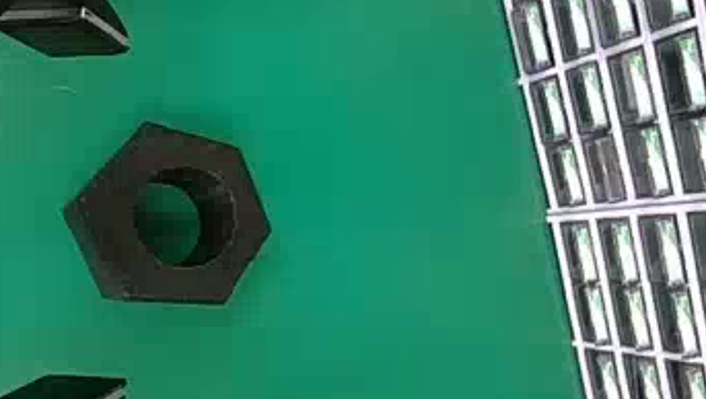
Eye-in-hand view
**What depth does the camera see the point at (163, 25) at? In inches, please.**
Looking through the camera, the point at (163, 25) is about 10.7 inches away.

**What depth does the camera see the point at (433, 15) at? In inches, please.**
Looking through the camera, the point at (433, 15) is about 17.7 inches away.

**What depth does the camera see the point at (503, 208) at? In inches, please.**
Looking through the camera, the point at (503, 208) is about 19.2 inches away.

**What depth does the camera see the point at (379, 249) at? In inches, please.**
Looking through the camera, the point at (379, 249) is about 14.4 inches away.

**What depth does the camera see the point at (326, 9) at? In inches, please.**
Looking through the camera, the point at (326, 9) is about 14.2 inches away.

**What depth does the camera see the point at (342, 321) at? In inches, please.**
Looking through the camera, the point at (342, 321) is about 13.1 inches away.

